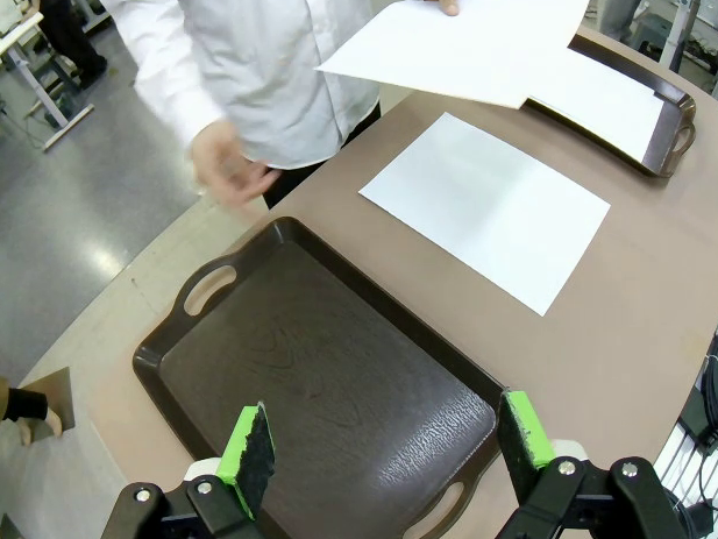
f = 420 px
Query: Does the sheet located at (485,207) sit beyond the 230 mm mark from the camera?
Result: yes
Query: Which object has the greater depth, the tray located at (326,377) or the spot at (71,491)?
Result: The spot at (71,491) is the more distant one.
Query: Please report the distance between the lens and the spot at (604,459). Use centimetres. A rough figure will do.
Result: Depth: 38 cm.
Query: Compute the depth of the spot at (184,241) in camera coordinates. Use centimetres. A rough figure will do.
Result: The camera is 161 cm from the spot at (184,241).
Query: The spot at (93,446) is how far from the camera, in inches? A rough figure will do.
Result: 48 in.
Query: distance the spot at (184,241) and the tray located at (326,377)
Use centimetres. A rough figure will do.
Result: roughly 135 cm
